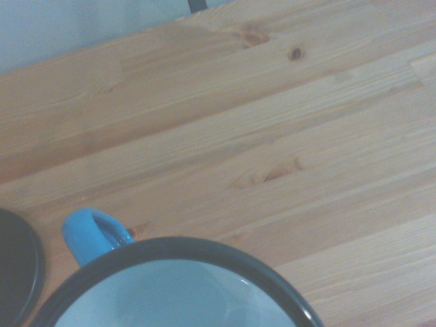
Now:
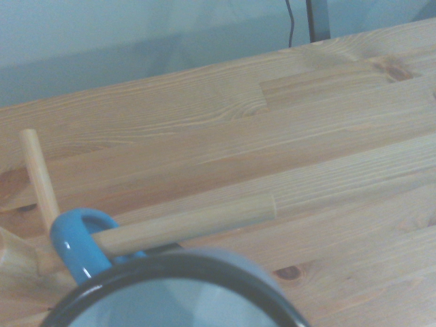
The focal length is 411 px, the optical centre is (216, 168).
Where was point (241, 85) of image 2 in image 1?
[102, 65]
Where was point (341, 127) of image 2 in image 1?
[192, 95]
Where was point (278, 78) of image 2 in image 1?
[138, 55]
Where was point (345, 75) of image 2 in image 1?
[203, 46]
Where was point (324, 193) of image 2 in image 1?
[168, 158]
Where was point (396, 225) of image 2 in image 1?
[233, 183]
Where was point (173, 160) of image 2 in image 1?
[31, 140]
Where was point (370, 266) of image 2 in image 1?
[202, 223]
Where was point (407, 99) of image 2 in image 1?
[260, 62]
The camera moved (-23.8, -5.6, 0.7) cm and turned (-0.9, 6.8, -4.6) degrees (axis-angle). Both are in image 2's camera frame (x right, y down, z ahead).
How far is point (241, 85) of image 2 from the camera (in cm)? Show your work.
In image 1: (102, 65)
Lens distortion: small
Corrected for the turn = (102, 65) rotated by (0.9, -6.8, 4.6) degrees = (56, 43)
Disparity in x = 56 - 241 = -185 px
Pixels from centre = 56 - 216 = -160 px
Depth = (focal length · move right - pixels from centre · move ahead) / disparity = (411 · (-23.8) - (-160) · 0.7) / (-185) = (-9781.8 - (-112)) / (-185) = -9669.8 / (-185) = 52.3 cm
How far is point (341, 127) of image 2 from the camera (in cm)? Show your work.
In image 1: (192, 95)
Lens distortion: small
Corrected for the turn = (192, 95) rotated by (0.9, -6.8, 4.6) degrees = (149, 84)
Disparity in x = 149 - 341 = -192 px
Pixels from centre = 149 - 216 = -67 px
Depth = (focal length · move right - pixels from centre · move ahead) / disparity = (411 · (-23.8) - (-67) · 0.7) / (-192) = (-9781.8 - (-46.9)) / (-192) = -9734.9 / (-192) = 50.7 cm
